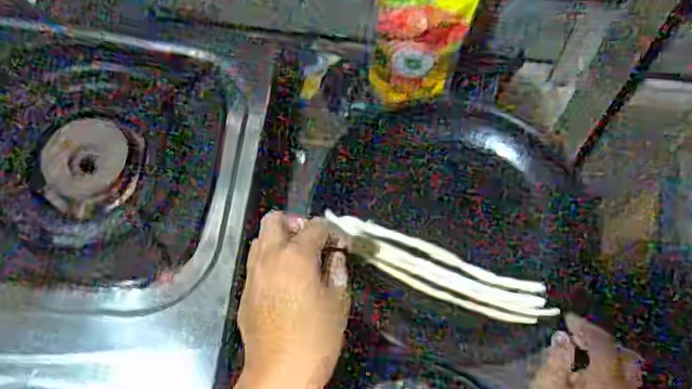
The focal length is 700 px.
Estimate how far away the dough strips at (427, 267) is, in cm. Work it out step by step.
Edges: (328, 225), (558, 309)
True span ≈ 21.8 cm
Span in pixels = sqrt((558 - 328)^2 + (309 - 225)^2) = 245 px
Depth = focal length * true span / span in pixels = 700 * 21.8 / 245 = 62.3 cm
